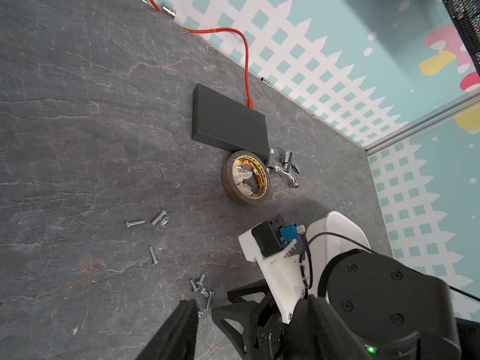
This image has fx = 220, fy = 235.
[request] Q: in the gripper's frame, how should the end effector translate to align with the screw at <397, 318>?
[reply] Right by 93 mm and down by 42 mm
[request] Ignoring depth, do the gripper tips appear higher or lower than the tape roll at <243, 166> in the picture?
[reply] Lower
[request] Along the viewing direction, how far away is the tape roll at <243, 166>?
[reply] 419 mm
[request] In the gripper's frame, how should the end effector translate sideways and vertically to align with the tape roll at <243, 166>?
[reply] Left by 10 mm and down by 64 mm
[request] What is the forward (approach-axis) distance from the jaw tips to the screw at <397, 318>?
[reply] 26 mm
